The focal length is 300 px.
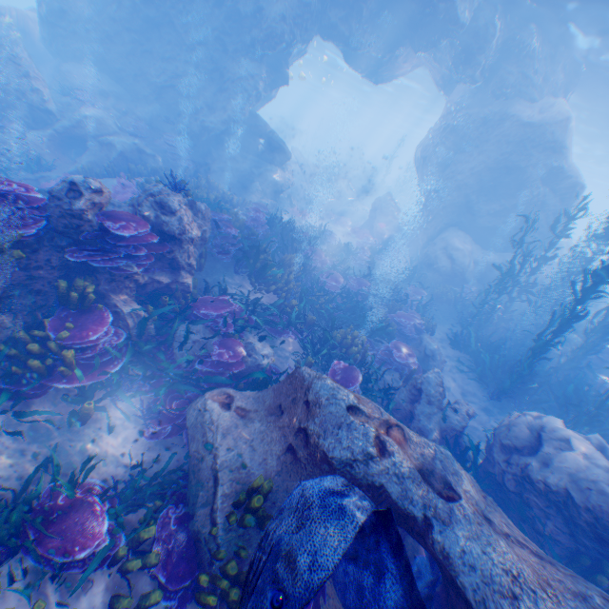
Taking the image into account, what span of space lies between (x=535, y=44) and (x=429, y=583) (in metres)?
21.4

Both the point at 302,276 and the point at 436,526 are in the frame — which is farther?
the point at 302,276

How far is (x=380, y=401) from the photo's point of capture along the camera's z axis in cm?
832

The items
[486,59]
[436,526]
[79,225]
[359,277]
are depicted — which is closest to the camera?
[436,526]

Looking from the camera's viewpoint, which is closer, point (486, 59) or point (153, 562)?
point (153, 562)

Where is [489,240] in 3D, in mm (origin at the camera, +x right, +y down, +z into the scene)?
(10903, -3784, 17938)

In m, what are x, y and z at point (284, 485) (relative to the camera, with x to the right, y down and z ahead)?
(-0.30, 2.78, 4.68)

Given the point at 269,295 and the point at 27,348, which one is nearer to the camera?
the point at 27,348

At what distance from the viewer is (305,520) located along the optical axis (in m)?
2.75

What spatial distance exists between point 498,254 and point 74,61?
1000 inches

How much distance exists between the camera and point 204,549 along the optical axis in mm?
4188

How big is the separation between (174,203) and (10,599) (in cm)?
649

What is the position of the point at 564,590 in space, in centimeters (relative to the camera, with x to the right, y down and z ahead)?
(302, 332, 354)

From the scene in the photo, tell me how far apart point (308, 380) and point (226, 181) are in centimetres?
1618

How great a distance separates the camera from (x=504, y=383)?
968cm

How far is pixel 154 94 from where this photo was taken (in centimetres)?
1670

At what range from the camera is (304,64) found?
126 feet

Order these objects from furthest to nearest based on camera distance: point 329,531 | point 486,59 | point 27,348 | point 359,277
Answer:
point 486,59
point 359,277
point 27,348
point 329,531

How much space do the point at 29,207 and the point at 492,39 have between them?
19300 millimetres

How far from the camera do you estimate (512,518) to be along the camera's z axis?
639cm

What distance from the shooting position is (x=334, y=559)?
2.53m

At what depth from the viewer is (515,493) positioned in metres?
6.21

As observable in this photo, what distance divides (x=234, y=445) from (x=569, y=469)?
6.07 meters
